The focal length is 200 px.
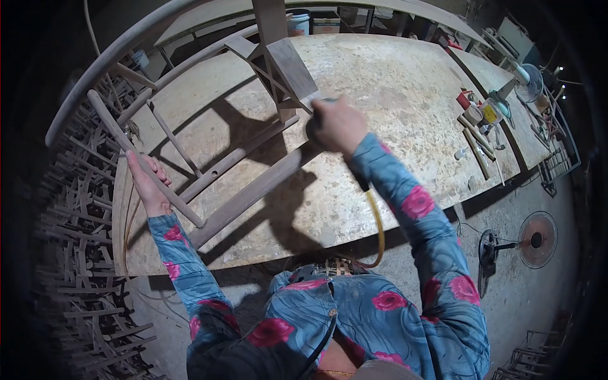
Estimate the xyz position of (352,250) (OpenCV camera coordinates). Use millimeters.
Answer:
(332, 367, 1235)

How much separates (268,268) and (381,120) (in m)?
1.112

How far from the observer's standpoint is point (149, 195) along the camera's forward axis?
0.251 meters

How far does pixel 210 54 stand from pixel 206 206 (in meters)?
0.547

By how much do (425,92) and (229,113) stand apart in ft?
3.168

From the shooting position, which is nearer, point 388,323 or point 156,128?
point 388,323

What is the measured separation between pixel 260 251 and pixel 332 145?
42.4cm

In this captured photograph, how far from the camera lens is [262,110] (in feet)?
2.440

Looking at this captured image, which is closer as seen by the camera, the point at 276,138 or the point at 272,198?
the point at 272,198

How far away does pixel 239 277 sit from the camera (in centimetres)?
123.7

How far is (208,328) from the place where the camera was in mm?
216

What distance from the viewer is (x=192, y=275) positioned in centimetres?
29.2

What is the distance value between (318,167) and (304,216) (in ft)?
0.576

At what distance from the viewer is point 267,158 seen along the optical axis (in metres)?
0.687

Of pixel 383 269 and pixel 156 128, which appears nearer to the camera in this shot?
pixel 156 128

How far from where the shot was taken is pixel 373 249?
4.312ft

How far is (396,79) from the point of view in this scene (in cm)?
78.1

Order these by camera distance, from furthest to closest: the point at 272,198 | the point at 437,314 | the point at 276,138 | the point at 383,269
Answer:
the point at 383,269 → the point at 276,138 → the point at 272,198 → the point at 437,314

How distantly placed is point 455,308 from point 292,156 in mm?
393

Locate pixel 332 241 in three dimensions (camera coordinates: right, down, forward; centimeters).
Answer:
(9.2, 14.4, 59.5)

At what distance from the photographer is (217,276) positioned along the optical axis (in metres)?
1.269

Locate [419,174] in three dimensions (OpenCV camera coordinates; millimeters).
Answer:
(442, -79, 645)

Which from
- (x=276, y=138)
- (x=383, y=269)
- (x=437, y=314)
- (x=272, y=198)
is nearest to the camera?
(x=437, y=314)
